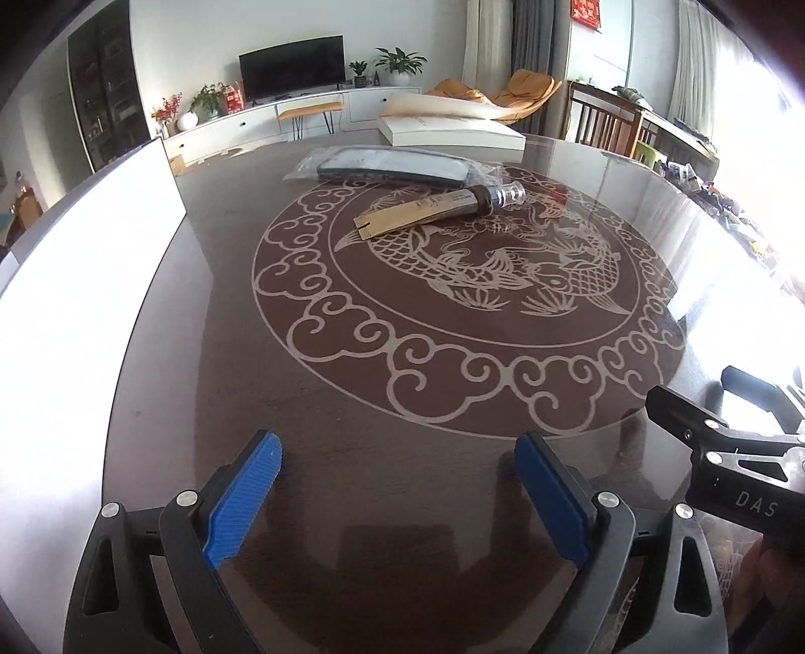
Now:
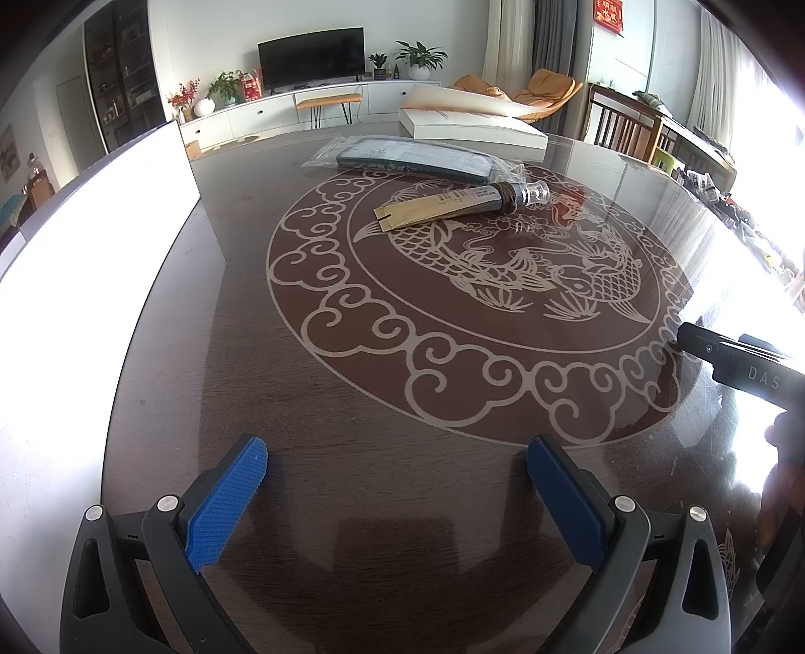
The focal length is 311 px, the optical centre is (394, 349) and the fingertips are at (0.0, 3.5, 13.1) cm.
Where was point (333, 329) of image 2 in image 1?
[317, 335]
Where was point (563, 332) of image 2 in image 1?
[541, 327]
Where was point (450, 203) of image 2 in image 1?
[426, 209]
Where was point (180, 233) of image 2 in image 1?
[168, 250]
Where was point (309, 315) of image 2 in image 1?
[293, 323]
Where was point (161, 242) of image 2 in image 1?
[150, 259]
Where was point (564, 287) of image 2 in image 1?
[540, 283]
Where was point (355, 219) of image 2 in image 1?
[335, 229]
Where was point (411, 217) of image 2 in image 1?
[390, 224]
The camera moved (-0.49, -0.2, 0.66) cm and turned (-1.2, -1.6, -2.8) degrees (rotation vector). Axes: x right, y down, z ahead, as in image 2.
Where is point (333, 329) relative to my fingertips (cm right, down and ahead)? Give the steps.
Same point in image 1: (317, 335)
Lens distortion: small
Without the rotation = (317, 335) rotated by (1.2, 1.6, 2.8) degrees = (327, 325)
Disparity in x = 327 - 333 = -6 px, too small to triangulate
Estimated depth ≈ 15.2 cm
Right of the camera = (x - centre x) * depth / focal length = (333 - 394) * 15.2 / 311 = -3.0 cm
Down from the camera = (y - centre y) * depth / focal length = (329 - 349) * 15.2 / 311 = -1.0 cm
From the fingertips = (right, down, depth) - fingertips = (-3.0, -1.0, 15.2) - (0.0, 3.5, 13.1) = (-3.0, -4.5, 2.1) cm
Between the fingers? no
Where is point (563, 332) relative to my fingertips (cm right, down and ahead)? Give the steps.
Same point in image 1: (541, 327)
Lens distortion: too large to triangulate
Estimated depth ≈ 15.0 cm
Right of the camera ≈ 9.1 cm
Down from the camera ≈ -0.9 cm
From the fingertips = (right, down, depth) - fingertips = (9.1, -0.9, 15.0) - (0.0, 3.5, 13.1) = (9.1, -4.4, 1.9) cm
Between the fingers? no
